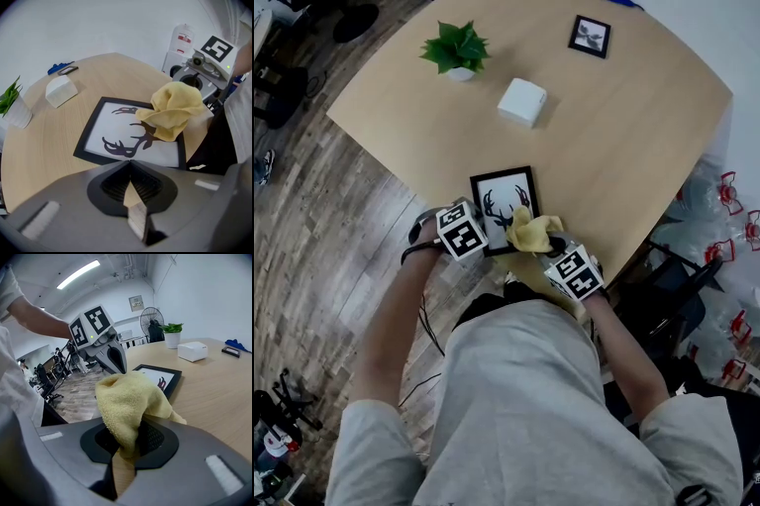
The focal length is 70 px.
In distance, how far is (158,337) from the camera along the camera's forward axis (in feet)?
6.578

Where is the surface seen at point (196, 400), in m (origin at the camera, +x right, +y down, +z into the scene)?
(0.136, 0.042, 0.108)

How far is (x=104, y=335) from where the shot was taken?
16.2cm

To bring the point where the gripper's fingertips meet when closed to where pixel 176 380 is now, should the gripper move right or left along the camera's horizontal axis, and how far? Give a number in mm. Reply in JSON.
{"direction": "right", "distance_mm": 118}

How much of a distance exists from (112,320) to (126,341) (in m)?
1.785

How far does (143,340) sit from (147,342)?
0.163m

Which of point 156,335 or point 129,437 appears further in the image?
point 156,335

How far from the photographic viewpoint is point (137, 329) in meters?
2.538

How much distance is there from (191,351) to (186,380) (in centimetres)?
13.6

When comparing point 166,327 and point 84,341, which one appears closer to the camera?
point 84,341

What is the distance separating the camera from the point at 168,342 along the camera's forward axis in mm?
389

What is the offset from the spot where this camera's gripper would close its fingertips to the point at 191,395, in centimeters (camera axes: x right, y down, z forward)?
(13.4, -1.5, 1.2)

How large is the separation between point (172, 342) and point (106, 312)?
1.330 ft

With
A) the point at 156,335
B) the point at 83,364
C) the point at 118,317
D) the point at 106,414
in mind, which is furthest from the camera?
the point at 83,364

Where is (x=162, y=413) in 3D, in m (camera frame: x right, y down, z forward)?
(0.052, 0.050, 0.096)

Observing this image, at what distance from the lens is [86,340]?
0.411ft

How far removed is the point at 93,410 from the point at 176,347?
1.387 metres

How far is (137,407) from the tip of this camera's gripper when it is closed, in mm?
44

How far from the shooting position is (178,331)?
310mm

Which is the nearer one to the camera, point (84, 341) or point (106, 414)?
point (106, 414)

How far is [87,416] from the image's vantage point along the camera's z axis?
3.667 ft

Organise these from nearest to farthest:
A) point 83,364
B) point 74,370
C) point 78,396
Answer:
point 78,396 → point 83,364 → point 74,370

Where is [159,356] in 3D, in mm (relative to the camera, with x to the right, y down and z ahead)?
(164, -116, 337)

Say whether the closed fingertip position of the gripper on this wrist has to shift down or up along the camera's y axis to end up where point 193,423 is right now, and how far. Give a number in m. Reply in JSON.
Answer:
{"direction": "down", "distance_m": 0.021}

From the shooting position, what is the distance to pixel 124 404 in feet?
0.235

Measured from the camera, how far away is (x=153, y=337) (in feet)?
6.703

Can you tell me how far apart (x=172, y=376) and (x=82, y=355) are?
23.9cm
